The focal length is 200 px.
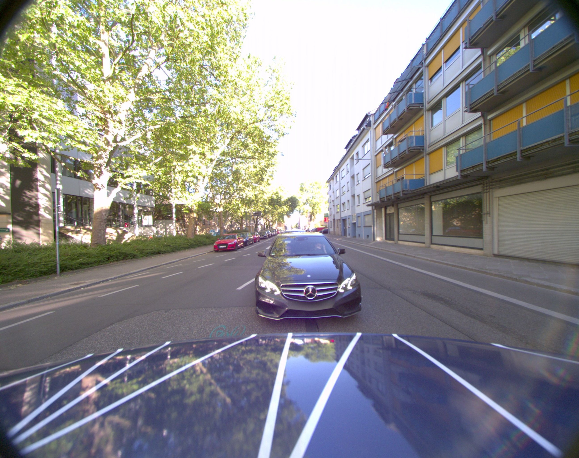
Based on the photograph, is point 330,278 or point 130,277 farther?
point 130,277

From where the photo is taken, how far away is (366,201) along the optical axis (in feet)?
80.4

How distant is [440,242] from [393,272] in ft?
21.5

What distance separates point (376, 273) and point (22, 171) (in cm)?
2120

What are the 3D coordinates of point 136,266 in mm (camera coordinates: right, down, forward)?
(-7662, 1771, 10115)

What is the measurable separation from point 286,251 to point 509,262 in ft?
30.8

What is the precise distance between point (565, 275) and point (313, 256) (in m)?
7.73

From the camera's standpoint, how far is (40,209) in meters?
13.5

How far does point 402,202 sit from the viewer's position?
15921 mm

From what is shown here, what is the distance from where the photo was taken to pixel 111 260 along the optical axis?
9.82 metres

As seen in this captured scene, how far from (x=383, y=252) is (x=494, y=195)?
6.53m

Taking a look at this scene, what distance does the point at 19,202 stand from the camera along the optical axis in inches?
493

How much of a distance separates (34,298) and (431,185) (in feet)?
59.3

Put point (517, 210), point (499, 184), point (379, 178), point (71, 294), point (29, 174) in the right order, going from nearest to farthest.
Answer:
point (71, 294) → point (517, 210) → point (499, 184) → point (29, 174) → point (379, 178)

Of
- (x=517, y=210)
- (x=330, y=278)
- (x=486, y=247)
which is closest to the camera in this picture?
(x=330, y=278)

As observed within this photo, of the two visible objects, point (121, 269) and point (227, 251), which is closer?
point (121, 269)

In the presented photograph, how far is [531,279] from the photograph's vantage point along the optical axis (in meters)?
5.90

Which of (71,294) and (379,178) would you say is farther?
(379,178)

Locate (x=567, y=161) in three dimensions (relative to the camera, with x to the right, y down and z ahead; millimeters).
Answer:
(8656, -2164, 6359)

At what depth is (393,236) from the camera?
1777 centimetres

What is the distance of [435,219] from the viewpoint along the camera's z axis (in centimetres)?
1280

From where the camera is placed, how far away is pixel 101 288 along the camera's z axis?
6.81 metres

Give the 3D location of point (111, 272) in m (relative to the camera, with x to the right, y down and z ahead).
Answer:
(-7.84, 1.79, 8.90)
